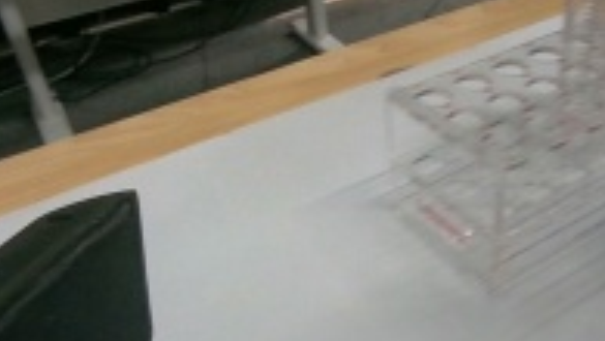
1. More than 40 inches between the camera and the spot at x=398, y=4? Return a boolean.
True
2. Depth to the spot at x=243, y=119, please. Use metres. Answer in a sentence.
The estimated depth of the spot at x=243, y=119 from the camera is 0.493 metres.
